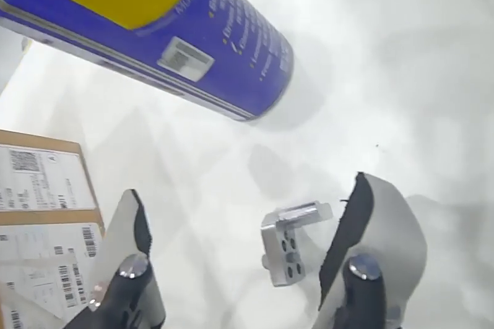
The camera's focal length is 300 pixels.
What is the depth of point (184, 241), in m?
0.241
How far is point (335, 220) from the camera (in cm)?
16.7
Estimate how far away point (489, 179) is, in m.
0.125
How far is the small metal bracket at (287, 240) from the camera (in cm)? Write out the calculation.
Actual size ≈ 4.5 cm
Opposite edges: (271, 278), (302, 205)
Apparent size = √((302 − 271)² + (278 − 205)²) = 79 px
Distance = focal length × actual size / apparent size = 300 × 4.5 / 79 = 17.1 cm
